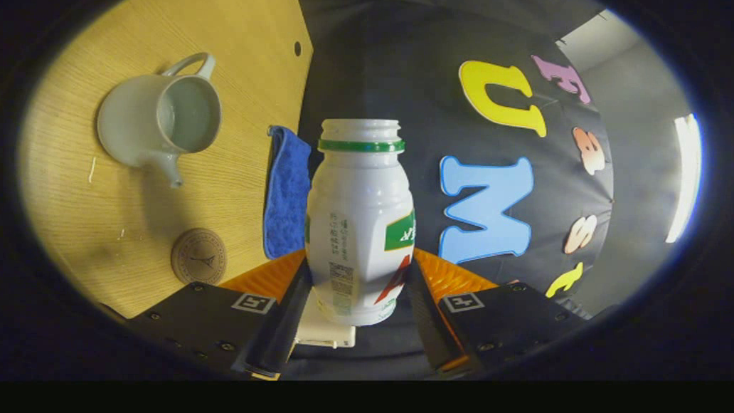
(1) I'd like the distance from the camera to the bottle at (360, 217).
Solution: 9.4 centimetres.
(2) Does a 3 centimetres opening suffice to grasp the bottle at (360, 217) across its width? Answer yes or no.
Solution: No.
